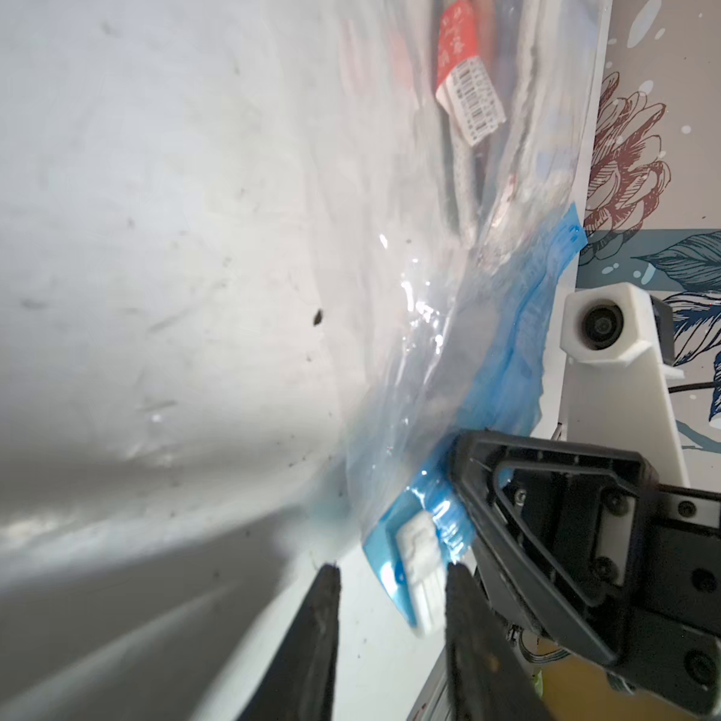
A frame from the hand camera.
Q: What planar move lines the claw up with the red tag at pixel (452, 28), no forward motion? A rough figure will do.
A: 19 mm to the right; 115 mm up.
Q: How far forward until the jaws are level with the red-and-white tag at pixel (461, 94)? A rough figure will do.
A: Approximately 94 mm.
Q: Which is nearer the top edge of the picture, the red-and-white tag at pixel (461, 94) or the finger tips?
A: The red-and-white tag at pixel (461, 94).
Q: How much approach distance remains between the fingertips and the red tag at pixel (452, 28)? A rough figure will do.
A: Approximately 91 mm.
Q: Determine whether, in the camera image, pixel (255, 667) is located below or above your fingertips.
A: Below.
